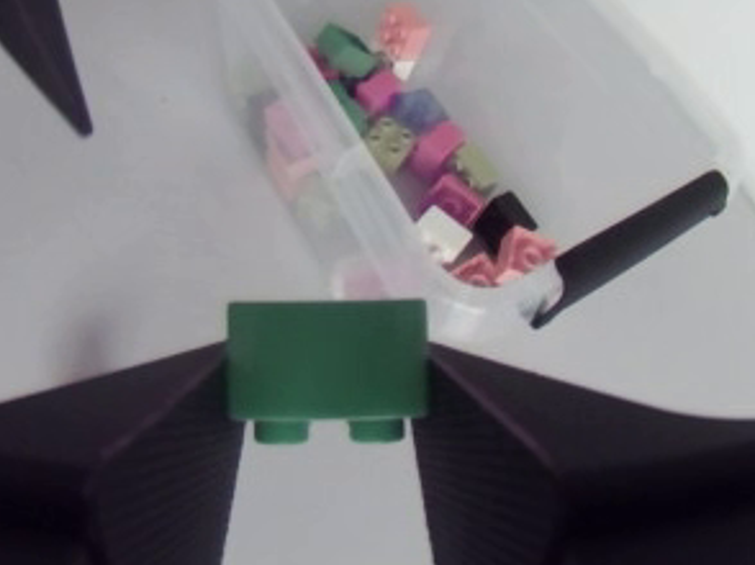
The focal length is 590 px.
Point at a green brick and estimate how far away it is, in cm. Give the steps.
Pixel: (327, 363)
Edges: (326, 301), (326, 419)
Size in the image = 419 - 301 = 118 px
Actual size ≈ 2.1 cm
Depth = focal length · actual size / size in the image = 590 · 2.1 / 118 = 10.5 cm
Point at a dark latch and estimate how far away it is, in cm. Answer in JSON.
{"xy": [630, 247], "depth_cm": 18.3}
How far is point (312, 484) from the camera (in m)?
0.29
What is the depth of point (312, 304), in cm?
10.0
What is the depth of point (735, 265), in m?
0.41
